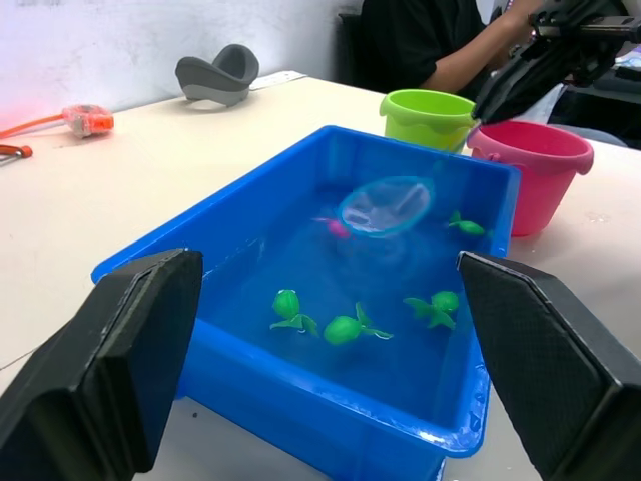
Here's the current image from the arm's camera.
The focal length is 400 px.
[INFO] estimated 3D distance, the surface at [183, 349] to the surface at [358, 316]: 182 mm
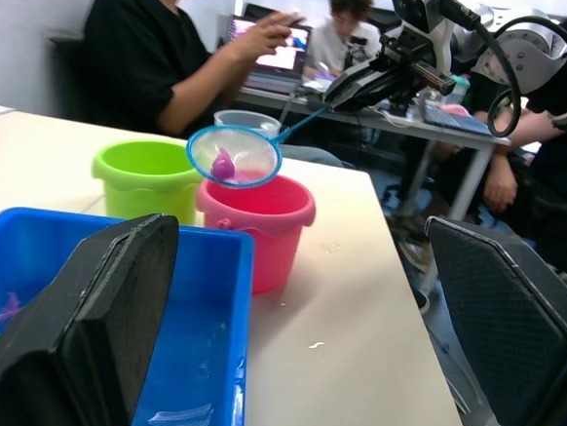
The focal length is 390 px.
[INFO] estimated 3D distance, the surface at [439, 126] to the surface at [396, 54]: 914 mm
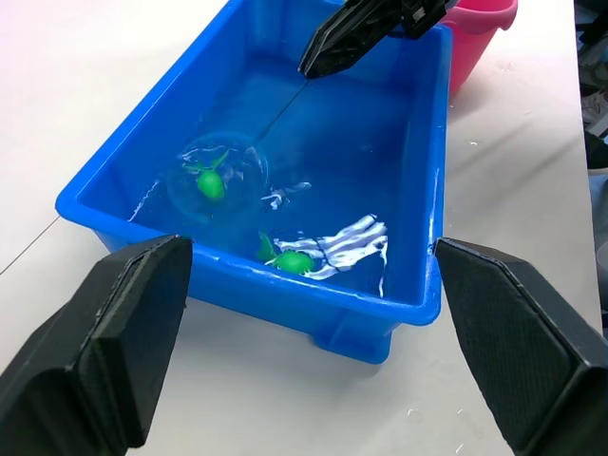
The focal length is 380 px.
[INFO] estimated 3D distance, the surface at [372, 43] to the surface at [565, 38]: 398 mm
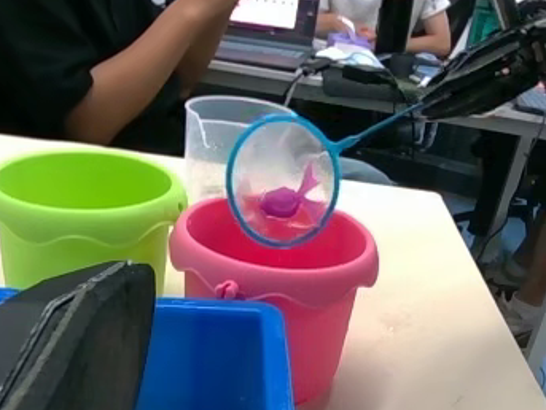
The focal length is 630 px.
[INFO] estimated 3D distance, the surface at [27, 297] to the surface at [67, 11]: 940 mm
